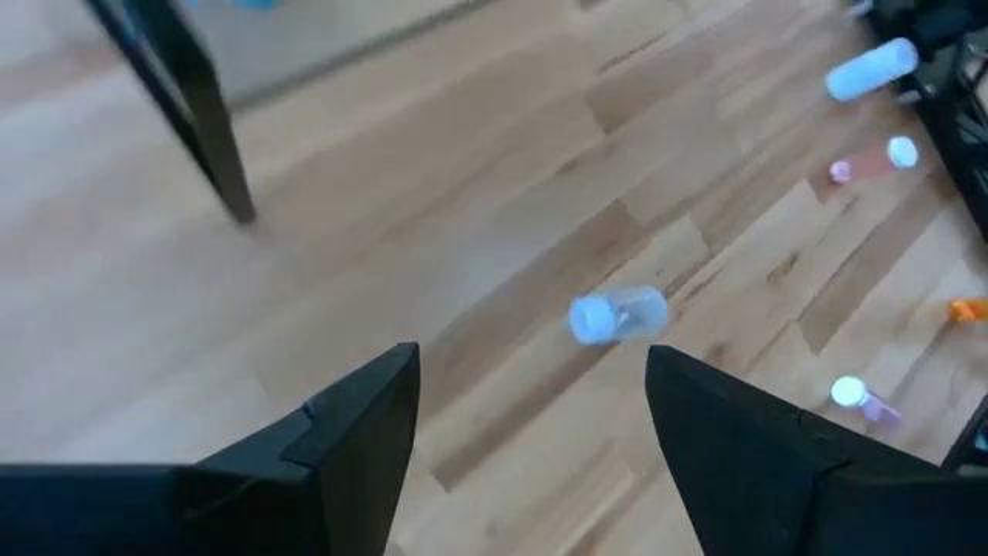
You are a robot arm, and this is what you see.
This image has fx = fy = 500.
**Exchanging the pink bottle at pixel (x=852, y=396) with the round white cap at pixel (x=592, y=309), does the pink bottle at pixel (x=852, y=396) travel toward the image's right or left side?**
left

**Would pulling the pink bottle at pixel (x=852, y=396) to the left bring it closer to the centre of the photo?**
yes

